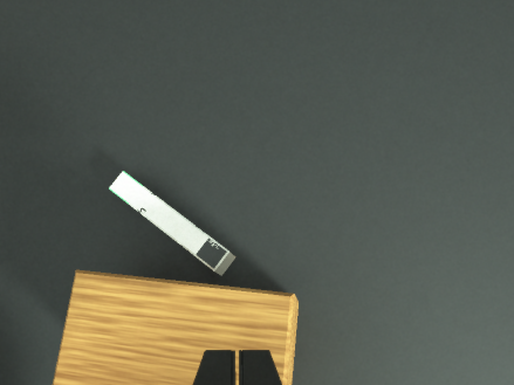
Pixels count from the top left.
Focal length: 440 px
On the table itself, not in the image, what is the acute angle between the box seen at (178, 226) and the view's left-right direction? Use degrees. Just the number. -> 37
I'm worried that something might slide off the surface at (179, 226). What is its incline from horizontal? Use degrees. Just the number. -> 0
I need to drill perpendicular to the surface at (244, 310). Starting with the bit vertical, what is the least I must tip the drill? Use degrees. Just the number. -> 0
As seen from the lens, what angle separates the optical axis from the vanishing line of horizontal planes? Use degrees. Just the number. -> 71
